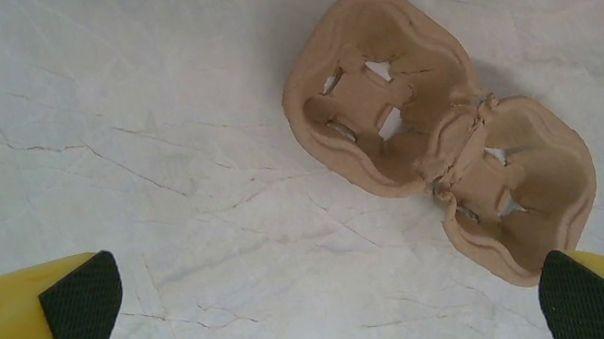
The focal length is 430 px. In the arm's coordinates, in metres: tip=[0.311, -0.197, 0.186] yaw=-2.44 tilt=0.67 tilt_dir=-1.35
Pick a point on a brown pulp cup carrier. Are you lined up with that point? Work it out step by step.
Brown pulp cup carrier: pixel (511, 172)
Where the gripper would land, going straight down: (229, 210)
Error right in the image ≈ 0.198 m
Error up in the image ≈ 0.020 m
Image right, in the arm's axes = (cos(yaw), sin(yaw)) = (cos(-2.44), sin(-2.44)) = (-0.764, -0.645)
Image up, in the arm's axes = (-sin(yaw), cos(yaw)) = (0.645, -0.764)
Move = error right × image right + error up × image up = 0.198 × (-0.764, -0.645) + 0.020 × (0.645, -0.764) = (-0.138, -0.143) m
New position = tip + move = (0.311, -0.197) + (-0.138, -0.143) = (0.173, -0.340) m
Length of the move = √((-0.138)² + (-0.143)²) = 0.199 m
Lined up (within 0.02 m)? 0.199 ≥ 0.02, so no
